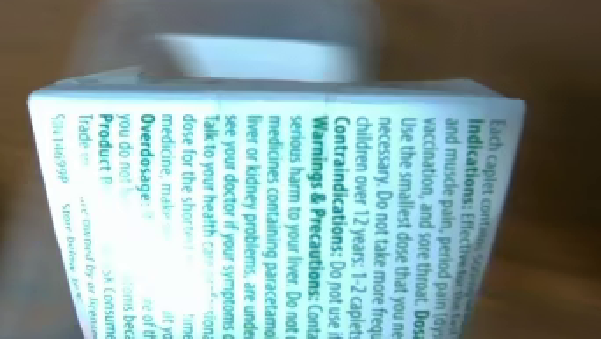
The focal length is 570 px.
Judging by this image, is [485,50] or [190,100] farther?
[485,50]

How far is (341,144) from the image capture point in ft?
0.21

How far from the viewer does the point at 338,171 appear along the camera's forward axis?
0.06 m

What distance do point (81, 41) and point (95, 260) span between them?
0.39 metres

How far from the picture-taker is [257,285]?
0.218 feet

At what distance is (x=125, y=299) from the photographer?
67mm

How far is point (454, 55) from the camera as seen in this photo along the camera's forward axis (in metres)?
0.34

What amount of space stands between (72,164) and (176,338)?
0.02 meters

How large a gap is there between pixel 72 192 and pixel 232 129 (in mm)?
20

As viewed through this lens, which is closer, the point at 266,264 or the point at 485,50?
the point at 266,264

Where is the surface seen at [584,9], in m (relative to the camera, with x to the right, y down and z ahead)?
(0.153, -0.086, 0.327)

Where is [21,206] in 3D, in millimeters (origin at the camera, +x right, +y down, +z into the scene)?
(-188, 25, 372)

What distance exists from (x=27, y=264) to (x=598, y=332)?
0.33 metres

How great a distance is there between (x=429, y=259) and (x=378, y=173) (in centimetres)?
1.2

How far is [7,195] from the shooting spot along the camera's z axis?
0.38 meters

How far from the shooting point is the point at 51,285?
0.34m

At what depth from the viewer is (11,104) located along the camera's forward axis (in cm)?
41.0

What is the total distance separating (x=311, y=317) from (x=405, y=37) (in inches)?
11.88

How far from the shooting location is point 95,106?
0.06 m

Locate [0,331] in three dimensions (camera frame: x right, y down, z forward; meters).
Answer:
(-0.189, 0.102, 0.339)
